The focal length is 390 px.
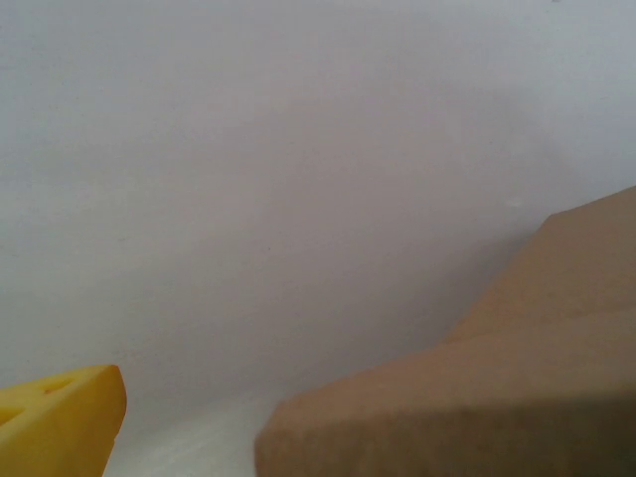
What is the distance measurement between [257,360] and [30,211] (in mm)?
90

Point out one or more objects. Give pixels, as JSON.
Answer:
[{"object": "blurred cardboard panel", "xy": [497, 398]}]

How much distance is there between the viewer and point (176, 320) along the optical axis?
13.3 centimetres

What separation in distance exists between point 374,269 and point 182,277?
0.256 feet

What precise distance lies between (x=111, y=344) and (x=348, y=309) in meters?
0.09

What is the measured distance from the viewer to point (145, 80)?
0.14 m

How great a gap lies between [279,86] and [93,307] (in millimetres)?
112

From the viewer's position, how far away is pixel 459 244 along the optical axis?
0.19 metres

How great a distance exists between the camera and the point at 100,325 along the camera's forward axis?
12.4cm

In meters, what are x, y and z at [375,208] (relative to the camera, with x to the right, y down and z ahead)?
(0.027, -0.013, 0.173)

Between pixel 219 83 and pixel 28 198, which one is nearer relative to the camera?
pixel 28 198

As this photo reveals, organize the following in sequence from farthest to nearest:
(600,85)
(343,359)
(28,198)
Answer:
(600,85) → (343,359) → (28,198)

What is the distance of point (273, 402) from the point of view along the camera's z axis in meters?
0.14

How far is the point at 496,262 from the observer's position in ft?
0.64

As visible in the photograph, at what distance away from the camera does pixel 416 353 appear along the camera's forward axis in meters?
0.17

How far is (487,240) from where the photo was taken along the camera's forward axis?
7.66 inches

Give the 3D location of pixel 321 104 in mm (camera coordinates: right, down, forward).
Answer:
(3, -59, 173)
